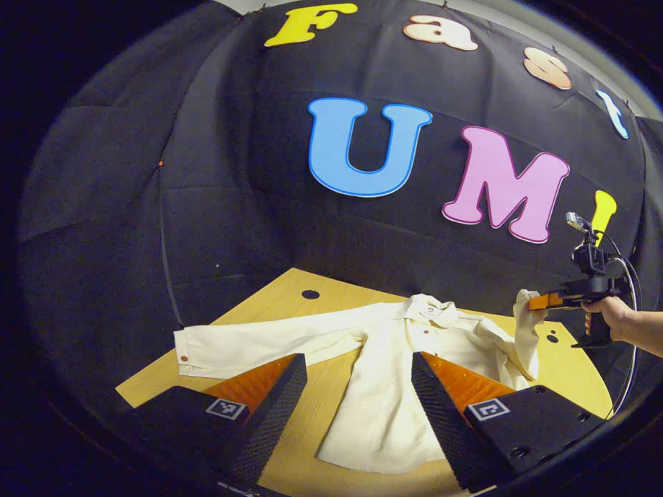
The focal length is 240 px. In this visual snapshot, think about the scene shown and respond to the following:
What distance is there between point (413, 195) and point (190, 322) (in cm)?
90.6

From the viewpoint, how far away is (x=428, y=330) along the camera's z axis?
54.6cm

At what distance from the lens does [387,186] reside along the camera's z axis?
563 mm

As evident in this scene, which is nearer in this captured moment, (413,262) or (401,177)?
(401,177)

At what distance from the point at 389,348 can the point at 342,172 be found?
510 millimetres

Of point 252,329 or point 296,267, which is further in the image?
point 296,267

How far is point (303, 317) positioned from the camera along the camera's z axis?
0.550m

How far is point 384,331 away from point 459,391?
0.478 m

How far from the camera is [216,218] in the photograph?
2.404ft

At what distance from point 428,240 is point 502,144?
37.3 cm

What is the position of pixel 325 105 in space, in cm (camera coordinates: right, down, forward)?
(-3.2, -44.2, 51.9)

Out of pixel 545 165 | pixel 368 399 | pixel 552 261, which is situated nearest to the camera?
pixel 368 399

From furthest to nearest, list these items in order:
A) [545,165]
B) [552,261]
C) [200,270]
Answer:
1. [200,270]
2. [552,261]
3. [545,165]

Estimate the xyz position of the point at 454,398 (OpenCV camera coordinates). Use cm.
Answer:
(5.4, 8.0, 7.4)

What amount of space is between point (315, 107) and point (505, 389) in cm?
71.1

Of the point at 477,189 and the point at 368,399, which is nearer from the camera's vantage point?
the point at 368,399

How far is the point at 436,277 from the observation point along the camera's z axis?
0.641 metres

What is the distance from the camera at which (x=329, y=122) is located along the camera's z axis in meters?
0.537

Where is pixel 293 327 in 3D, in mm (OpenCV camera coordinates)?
(-94, 211, 511)

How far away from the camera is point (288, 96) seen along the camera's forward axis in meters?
0.538

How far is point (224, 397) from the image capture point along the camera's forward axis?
3.16 inches

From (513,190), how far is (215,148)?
91.3 cm

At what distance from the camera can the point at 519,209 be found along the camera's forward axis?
0.459 meters
